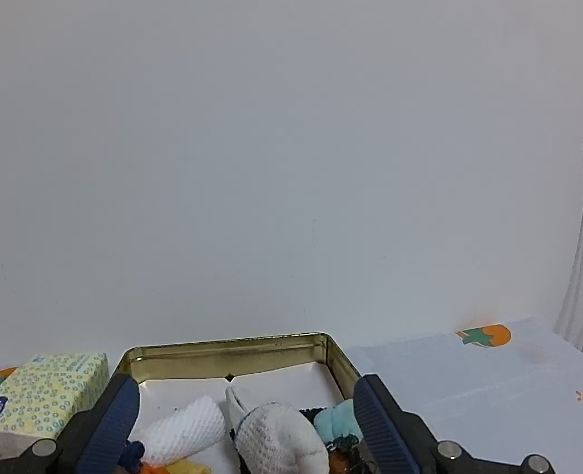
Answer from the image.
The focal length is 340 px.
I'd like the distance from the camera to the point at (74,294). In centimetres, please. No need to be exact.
33
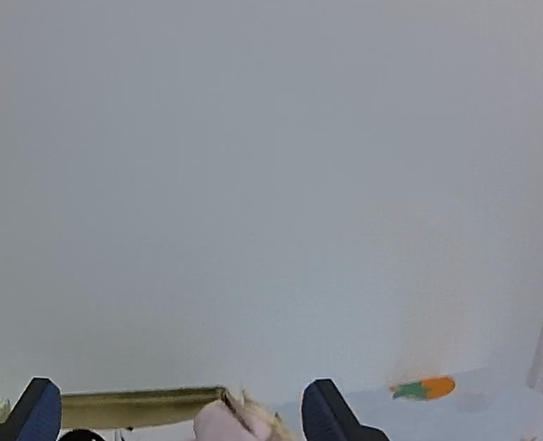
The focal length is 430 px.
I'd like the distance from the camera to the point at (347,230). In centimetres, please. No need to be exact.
56
